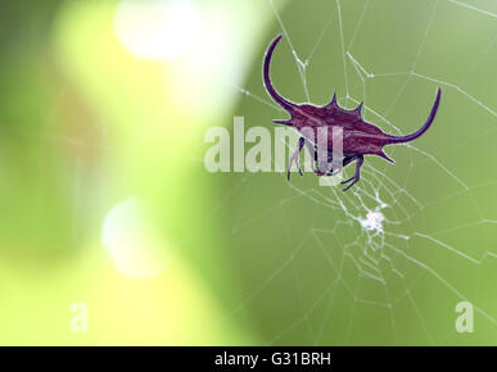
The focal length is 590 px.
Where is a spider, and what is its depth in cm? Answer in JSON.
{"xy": [342, 119], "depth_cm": 5.5}
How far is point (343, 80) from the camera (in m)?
0.06
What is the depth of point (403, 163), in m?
0.07
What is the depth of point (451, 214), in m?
0.07
